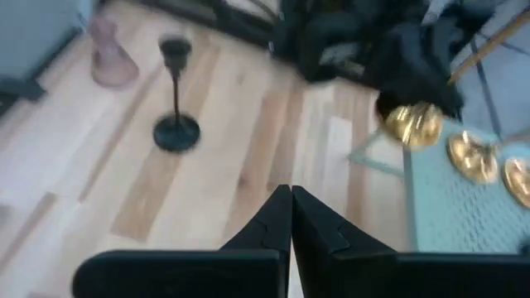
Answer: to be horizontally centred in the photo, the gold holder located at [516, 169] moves left.
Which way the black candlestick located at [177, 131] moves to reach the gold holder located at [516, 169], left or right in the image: right.
